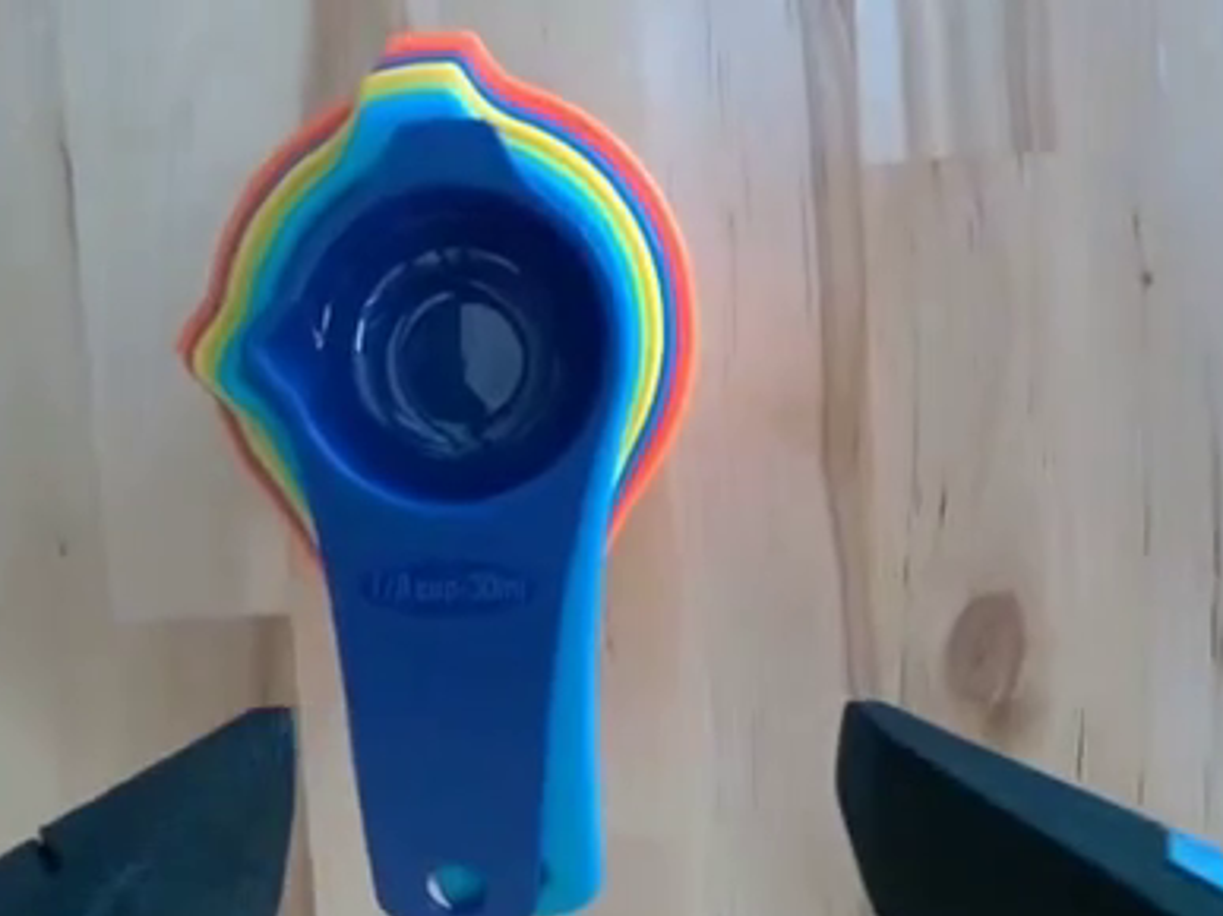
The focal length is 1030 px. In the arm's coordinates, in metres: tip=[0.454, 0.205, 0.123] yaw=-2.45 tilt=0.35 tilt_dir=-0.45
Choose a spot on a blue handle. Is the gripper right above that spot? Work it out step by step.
Blue handle: at (456, 743)
Spot straight below the gripper: (600, 667)
Offset right in the picture ≈ -0.024 m
Offset up in the picture ≈ -0.013 m
Picture right, in the arm's axes = (cos(yaw), sin(yaw)) = (cos(-2.45), sin(-2.45)) = (-0.770, -0.638)
Picture up, in the arm's axes = (-sin(yaw), cos(yaw)) = (0.638, -0.770)
Move = offset right × picture right + offset up × picture up = -0.024 × (-0.770, -0.638) + (-0.013) × (0.638, -0.770) = (0.010, 0.025) m
New position = tip + move = (0.454, 0.205) + (0.010, 0.025) = (0.464, 0.230) m
Distance to move = √(0.010² + 0.025²) = 0.027 m
Lined up (within 0.02 m)? 0.027 ≥ 0.02, so no
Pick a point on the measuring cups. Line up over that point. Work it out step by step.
Measuring cups: at (456, 352)
Spot straight below the gripper: (600, 667)
Offset right in the picture ≈ -0.024 m
Offset up in the picture ≈ 0.052 m
Picture right, in the arm's axes = (cos(yaw), sin(yaw)) = (cos(-2.45), sin(-2.45)) = (-0.770, -0.638)
Picture up, in the arm's axes = (-sin(yaw), cos(yaw)) = (0.638, -0.770)
Move = offset right × picture right + offset up × picture up = -0.024 × (-0.770, -0.638) + 0.052 × (0.638, -0.770) = (0.052, -0.025) m
New position = tip + move = (0.454, 0.205) + (0.052, -0.025) = (0.506, 0.180) m
Distance to move = √(0.052² + (-0.025)²) = 0.058 m
Lined up already (within 0.02 m)? 0.058 ≥ 0.02, so no
